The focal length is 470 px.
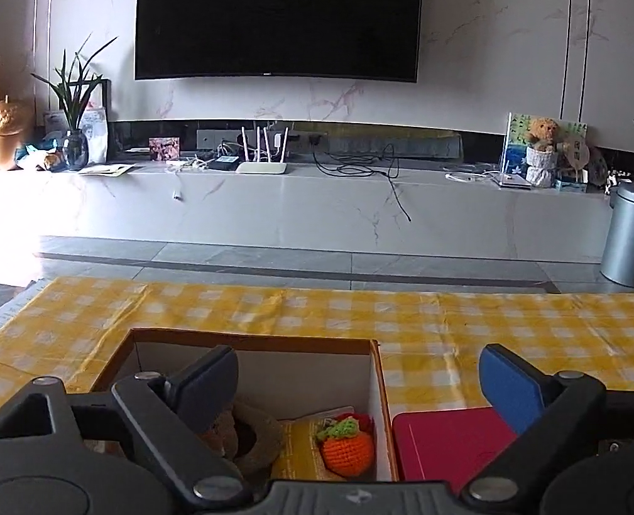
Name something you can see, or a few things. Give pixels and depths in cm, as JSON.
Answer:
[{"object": "open cardboard box", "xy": [256, 340], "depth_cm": 37.0}, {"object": "metal bin", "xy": [633, 236], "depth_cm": 151.6}, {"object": "wall TV", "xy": [281, 0], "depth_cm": 162.2}, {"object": "yellow checked tablecloth", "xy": [482, 318], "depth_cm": 61.2}, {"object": "white TV bench", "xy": [293, 205], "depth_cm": 178.7}, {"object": "crocheted orange fruit", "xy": [347, 451], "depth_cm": 33.2}]

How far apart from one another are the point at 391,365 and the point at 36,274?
1570 millimetres

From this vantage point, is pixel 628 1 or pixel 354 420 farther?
pixel 628 1

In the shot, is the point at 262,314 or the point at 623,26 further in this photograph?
the point at 623,26

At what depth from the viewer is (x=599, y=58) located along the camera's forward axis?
166.0cm

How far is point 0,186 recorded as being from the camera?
1847 millimetres

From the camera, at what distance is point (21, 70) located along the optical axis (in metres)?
1.884

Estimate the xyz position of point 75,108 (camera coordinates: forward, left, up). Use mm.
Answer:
(1786, 1072, 635)

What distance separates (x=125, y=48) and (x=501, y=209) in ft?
5.748

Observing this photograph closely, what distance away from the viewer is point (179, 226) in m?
1.856

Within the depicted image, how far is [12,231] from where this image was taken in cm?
192.4

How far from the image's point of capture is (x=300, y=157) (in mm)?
1948

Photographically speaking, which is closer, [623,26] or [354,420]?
[354,420]

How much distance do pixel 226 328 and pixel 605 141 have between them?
1.973m

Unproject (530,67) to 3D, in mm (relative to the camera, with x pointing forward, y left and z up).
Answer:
(1721, -891, 804)

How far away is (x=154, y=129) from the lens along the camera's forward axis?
1982mm

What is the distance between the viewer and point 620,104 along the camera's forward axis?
1.728 m

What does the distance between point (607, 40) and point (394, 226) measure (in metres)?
1.300
